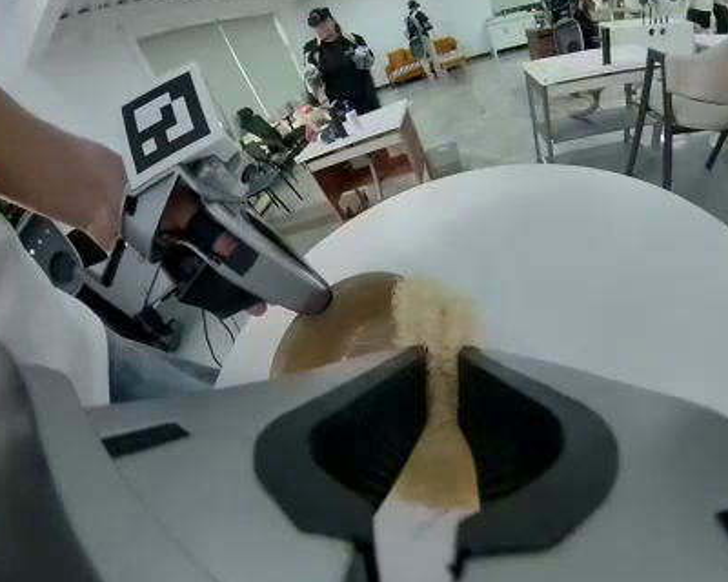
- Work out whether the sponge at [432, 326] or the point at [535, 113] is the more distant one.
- the point at [535, 113]
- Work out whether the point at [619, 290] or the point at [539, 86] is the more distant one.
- the point at [539, 86]
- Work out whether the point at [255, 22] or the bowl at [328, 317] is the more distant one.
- the point at [255, 22]
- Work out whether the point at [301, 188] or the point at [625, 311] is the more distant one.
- the point at [301, 188]
